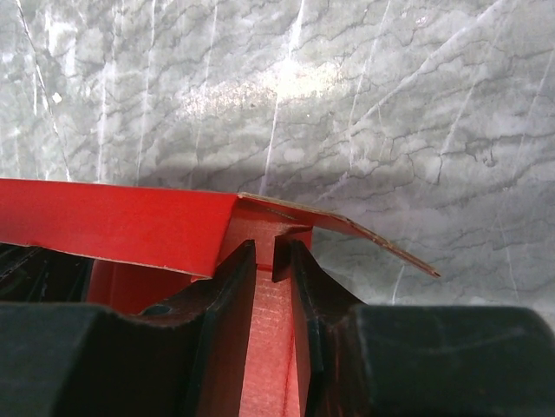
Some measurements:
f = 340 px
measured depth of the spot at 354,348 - 3.8 centimeters
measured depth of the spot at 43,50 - 19.6 centimeters
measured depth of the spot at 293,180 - 16.4 centimeters
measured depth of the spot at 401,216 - 15.1 centimeters
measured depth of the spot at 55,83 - 19.9 centimeters
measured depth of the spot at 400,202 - 15.0 centimeters
